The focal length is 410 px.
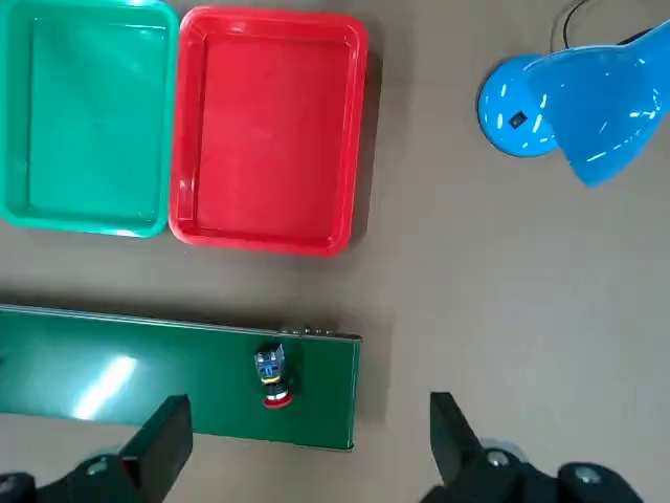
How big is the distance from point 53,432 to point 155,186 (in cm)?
43.3

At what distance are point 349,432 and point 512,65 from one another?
55.3cm

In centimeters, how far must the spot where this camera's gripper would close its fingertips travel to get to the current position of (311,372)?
41.1

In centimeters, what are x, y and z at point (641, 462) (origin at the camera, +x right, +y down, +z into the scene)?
(45.6, 31.3, 60.4)

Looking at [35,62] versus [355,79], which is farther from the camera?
[35,62]

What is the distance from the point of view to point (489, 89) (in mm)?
562

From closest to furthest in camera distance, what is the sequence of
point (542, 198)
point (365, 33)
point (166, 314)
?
point (365, 33) → point (542, 198) → point (166, 314)

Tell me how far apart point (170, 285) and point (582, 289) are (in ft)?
2.024

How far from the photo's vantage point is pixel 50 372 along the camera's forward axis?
57.2cm

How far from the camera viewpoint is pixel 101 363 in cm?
56.7

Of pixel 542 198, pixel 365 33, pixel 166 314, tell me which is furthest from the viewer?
pixel 166 314

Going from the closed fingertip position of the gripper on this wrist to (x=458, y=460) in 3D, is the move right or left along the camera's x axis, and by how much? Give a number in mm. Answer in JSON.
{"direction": "right", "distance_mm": 40}

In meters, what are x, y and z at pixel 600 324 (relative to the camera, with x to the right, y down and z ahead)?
(0.389, 0.105, 0.592)

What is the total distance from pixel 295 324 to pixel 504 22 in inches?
20.80

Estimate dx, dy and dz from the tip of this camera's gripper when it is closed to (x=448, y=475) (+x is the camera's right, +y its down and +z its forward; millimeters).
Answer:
(40, 7, -43)

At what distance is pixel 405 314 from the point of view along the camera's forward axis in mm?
606

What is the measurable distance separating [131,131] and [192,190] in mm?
129

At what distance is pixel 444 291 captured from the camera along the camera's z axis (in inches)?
23.65

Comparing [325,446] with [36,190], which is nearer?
[325,446]

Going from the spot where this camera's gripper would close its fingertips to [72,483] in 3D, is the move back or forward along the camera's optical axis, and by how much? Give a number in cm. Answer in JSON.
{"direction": "back", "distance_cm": 6.5}

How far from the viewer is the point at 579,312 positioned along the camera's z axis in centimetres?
59.2

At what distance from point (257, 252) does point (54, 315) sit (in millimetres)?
293

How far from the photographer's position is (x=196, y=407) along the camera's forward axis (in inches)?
22.26

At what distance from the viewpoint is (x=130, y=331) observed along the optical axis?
56.1 centimetres

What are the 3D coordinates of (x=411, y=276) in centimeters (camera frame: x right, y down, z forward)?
(11.2, 3.4, 60.1)

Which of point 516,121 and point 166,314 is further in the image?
point 166,314

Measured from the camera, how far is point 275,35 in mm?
577
